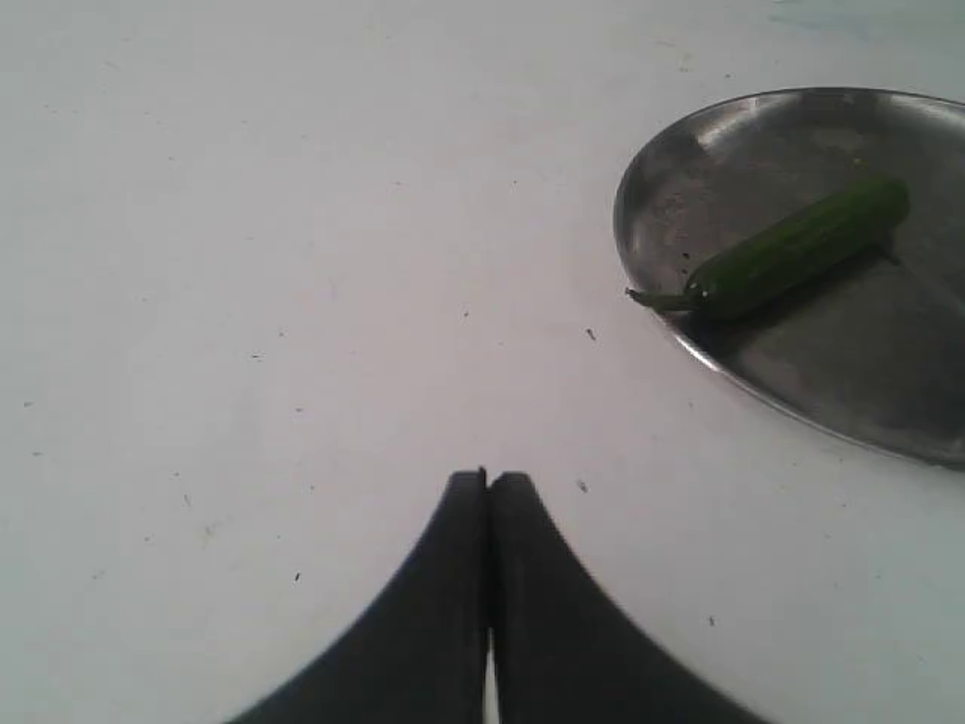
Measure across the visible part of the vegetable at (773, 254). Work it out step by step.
True span ≈ 2.8 cm
Edges: (763, 231), (790, 289)
Apparent span = sqrt((790 - 763)^2 + (289 - 231)^2) = 64 px
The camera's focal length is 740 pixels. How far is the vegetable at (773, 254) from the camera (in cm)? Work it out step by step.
Depth = focal length * true span / apparent span = 740 * 2.8 / 64 = 32.4 cm
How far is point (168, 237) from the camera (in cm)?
36.3
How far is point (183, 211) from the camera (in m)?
0.379
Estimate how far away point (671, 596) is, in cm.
22.1
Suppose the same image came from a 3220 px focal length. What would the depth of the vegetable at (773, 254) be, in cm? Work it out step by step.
Depth = focal length * true span / apparent span = 3220 * 2.8 / 64 = 140.9 cm
